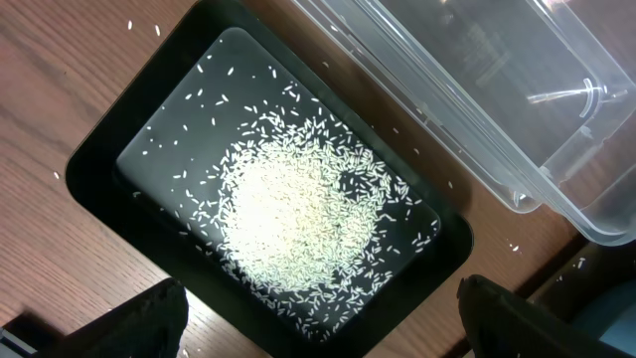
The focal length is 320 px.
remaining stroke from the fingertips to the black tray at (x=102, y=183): 16.3 cm
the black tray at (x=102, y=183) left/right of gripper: left
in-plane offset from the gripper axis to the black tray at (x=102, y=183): left 17.8 cm, down 4.6 cm
